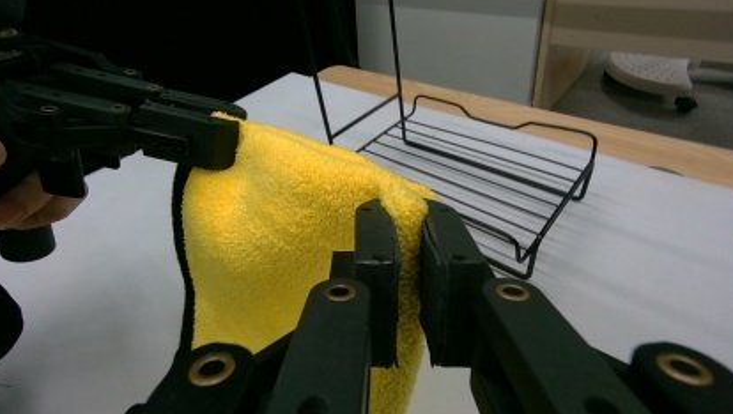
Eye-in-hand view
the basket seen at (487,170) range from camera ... 0.391 m.
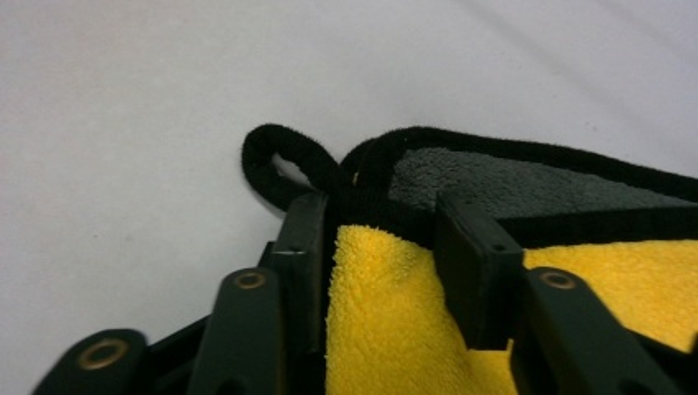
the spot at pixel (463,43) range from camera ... 0.157 m.
